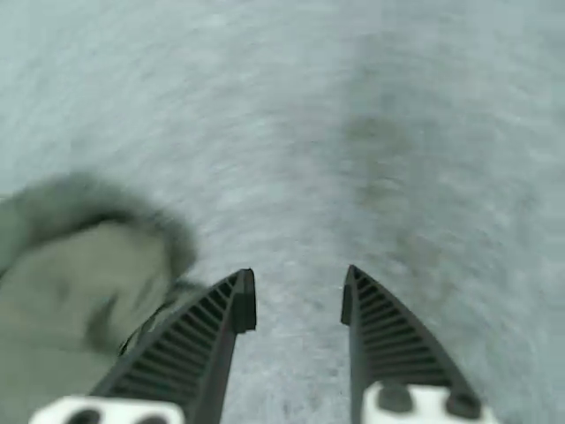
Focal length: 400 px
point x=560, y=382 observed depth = 26.4 centimetres
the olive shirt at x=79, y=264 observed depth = 25.2 centimetres
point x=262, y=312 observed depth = 28.0 centimetres
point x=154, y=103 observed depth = 30.2 centimetres
